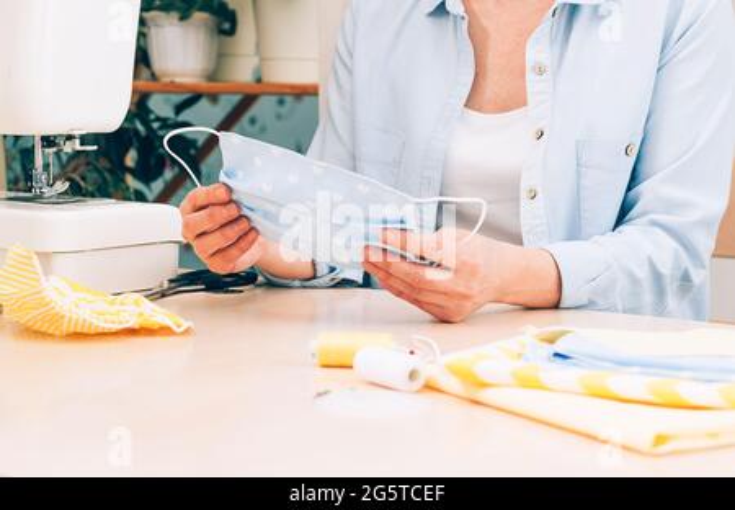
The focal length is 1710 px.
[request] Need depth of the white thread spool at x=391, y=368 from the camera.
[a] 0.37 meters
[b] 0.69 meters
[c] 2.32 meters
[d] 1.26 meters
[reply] [d] 1.26 meters
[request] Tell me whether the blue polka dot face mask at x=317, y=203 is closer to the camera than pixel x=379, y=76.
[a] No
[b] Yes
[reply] [b] Yes
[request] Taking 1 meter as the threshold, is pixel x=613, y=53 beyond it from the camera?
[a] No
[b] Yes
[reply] [b] Yes
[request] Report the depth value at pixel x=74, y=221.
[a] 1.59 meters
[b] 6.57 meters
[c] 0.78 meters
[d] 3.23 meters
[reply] [a] 1.59 meters
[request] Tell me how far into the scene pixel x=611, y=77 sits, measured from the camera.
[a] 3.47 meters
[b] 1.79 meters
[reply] [b] 1.79 meters
